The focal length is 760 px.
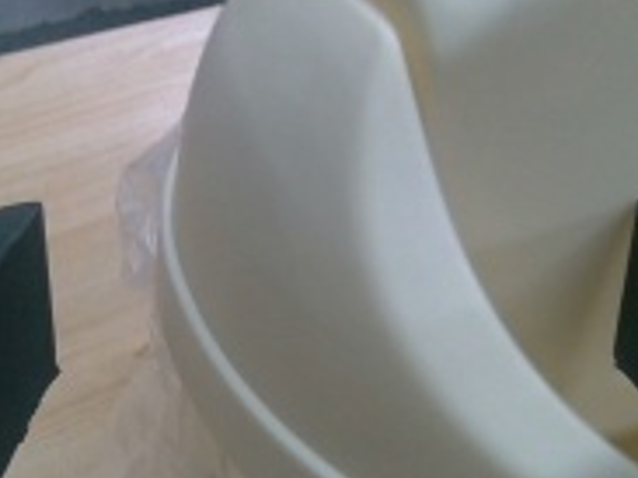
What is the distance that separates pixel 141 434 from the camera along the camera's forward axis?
236mm

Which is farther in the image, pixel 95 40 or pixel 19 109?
pixel 95 40

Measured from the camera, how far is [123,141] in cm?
32.9

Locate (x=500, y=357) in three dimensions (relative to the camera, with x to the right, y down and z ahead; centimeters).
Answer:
(1.9, 1.2, 8.2)

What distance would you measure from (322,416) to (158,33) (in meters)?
0.34

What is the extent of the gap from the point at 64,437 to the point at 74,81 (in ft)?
0.61

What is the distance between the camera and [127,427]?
0.778 feet

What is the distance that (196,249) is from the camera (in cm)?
10.4

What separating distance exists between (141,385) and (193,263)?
0.511 feet

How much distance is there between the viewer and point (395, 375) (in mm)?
83

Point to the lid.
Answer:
(493,134)

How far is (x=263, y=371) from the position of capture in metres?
0.10

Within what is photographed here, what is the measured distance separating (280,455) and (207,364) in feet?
0.05

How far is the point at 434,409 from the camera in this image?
0.268 ft

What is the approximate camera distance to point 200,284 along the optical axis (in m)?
0.10

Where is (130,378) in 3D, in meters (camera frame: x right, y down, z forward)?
(-0.063, 0.046, 0.249)

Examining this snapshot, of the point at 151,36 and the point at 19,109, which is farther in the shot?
the point at 151,36
